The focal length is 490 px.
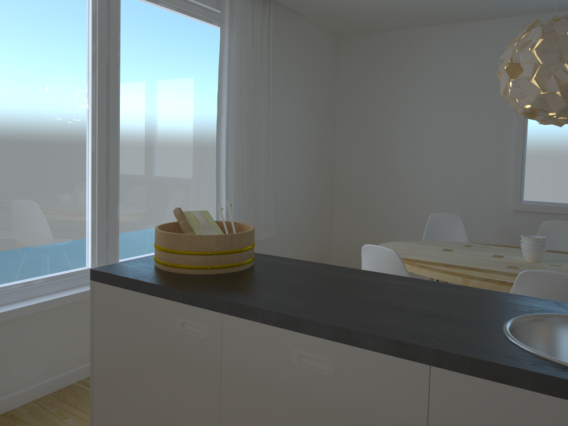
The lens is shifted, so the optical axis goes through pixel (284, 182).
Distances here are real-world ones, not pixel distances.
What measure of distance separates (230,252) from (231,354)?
406 mm

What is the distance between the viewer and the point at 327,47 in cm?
533

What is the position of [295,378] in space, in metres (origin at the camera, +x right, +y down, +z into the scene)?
(0.03, 0.52, 1.29)

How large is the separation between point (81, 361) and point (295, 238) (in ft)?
8.15

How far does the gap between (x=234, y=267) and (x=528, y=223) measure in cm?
376

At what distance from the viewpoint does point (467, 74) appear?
4.83 meters

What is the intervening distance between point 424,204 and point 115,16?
347cm

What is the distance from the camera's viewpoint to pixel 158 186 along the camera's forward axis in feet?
11.5

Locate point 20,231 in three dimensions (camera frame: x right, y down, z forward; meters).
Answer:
(-1.43, 0.27, 2.66)

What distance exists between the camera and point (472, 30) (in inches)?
188

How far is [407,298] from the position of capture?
1473 mm

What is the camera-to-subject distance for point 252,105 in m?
4.07

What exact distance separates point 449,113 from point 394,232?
1.36 metres

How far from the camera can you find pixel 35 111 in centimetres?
270

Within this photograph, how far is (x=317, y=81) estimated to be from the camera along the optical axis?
17.0ft

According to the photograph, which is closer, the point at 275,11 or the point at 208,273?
the point at 208,273

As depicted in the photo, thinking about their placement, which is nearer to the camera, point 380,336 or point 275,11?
point 380,336

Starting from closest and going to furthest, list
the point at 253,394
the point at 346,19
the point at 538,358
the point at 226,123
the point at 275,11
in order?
the point at 538,358
the point at 253,394
the point at 226,123
the point at 275,11
the point at 346,19

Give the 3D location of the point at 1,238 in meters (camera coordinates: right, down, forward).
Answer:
(-1.48, 0.30, 2.58)

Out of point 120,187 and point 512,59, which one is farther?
point 120,187

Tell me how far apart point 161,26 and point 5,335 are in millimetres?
2166

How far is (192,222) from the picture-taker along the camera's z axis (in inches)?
78.4

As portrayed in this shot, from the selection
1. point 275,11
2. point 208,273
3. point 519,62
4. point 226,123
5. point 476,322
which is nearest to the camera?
point 476,322
